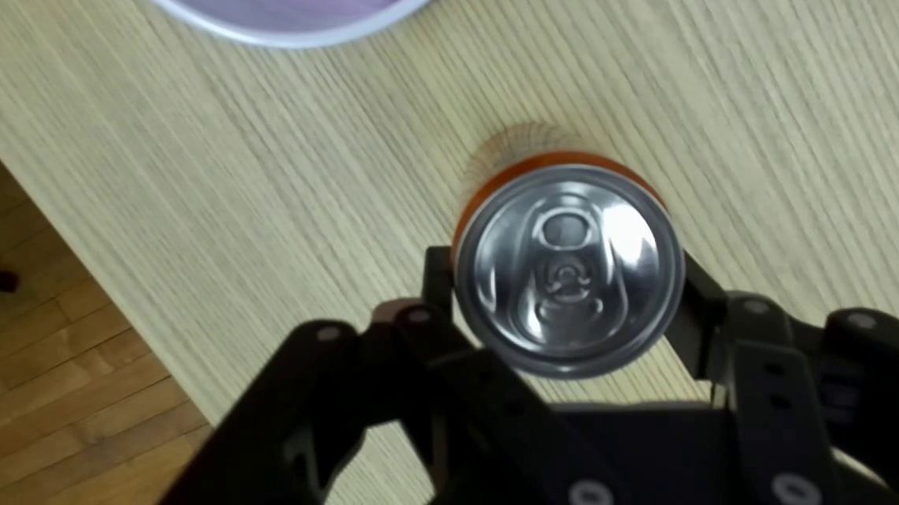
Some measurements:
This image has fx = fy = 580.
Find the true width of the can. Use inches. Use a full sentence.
The can is roughly 2.2 inches across.
